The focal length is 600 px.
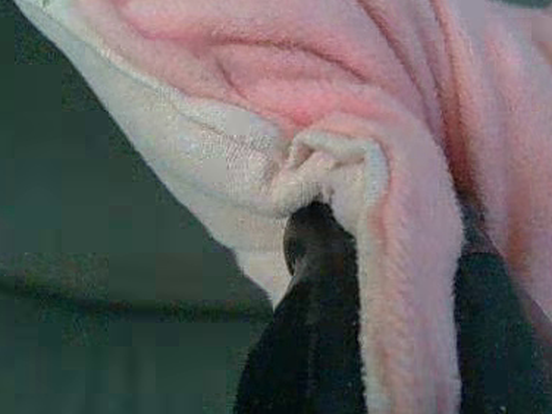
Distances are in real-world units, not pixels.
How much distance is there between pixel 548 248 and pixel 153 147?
68 millimetres

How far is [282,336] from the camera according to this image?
0.207 feet

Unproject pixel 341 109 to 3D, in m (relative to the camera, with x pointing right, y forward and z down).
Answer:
(0.009, 0.084, -0.014)

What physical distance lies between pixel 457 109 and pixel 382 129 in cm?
3.0

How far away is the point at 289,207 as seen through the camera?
0.088 meters

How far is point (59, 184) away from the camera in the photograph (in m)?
0.409

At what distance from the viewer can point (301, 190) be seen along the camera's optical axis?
0.084 meters

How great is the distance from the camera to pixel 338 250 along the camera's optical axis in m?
0.068

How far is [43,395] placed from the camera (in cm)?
34.4

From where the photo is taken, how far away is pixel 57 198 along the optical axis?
0.404m

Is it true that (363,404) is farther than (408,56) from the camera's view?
No

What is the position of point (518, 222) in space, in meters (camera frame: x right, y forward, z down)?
(0.039, 0.091, 0.003)

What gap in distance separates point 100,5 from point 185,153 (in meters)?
0.032

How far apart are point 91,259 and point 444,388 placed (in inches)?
14.19

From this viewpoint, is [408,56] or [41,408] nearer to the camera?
[408,56]

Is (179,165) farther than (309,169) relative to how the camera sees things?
Yes

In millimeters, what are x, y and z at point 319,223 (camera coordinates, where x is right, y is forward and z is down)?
(6, 77, 2)

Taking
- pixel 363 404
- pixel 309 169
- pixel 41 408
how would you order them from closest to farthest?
pixel 363 404 → pixel 309 169 → pixel 41 408

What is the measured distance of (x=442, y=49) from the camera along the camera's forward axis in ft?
0.335

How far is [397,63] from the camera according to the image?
0.097 metres

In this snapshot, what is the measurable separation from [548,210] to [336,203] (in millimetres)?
40

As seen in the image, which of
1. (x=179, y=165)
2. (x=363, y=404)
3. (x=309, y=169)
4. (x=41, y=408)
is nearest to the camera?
(x=363, y=404)

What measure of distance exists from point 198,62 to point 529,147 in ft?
0.187
